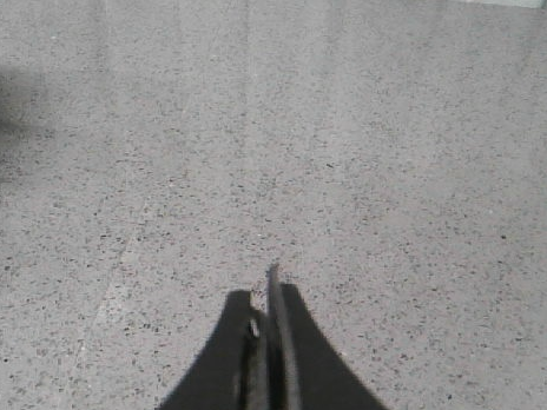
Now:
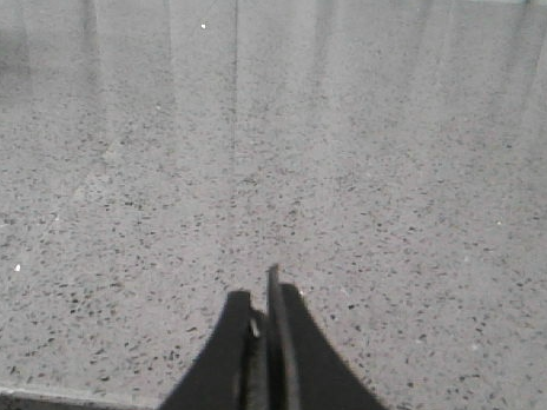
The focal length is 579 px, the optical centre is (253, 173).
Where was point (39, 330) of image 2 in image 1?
out of view
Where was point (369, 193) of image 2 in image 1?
[366, 307]
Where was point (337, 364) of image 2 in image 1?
on the gripper
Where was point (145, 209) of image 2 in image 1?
[161, 332]
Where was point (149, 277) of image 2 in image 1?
out of view
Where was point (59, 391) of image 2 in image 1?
out of view
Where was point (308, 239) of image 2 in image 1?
hidden
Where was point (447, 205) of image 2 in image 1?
[437, 322]
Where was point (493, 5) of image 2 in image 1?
[509, 9]
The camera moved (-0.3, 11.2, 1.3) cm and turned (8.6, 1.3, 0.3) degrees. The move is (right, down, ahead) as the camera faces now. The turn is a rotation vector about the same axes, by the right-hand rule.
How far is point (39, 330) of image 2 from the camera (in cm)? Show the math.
In image 1: out of view, so can't triangulate
Estimated depth ≈ 20.8 cm
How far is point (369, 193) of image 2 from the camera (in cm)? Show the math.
In image 1: (366, 307)
Lens distortion: small
Without the rotation = (366, 307) rotated by (-8.6, -1.3, -0.3) degrees = (358, 401)
Parallax in y = 401 - 193 = 208 px
Pixels from centre = 401 - 173 = 228 px
Depth = (focal length · move down - pixels from centre · move ahead) / parallax = (579 · 11.2 - 228 · 1.3) / 208 = (6484.8 - 296.4) / 208 = 6188.4 / 208 = 29.8 cm
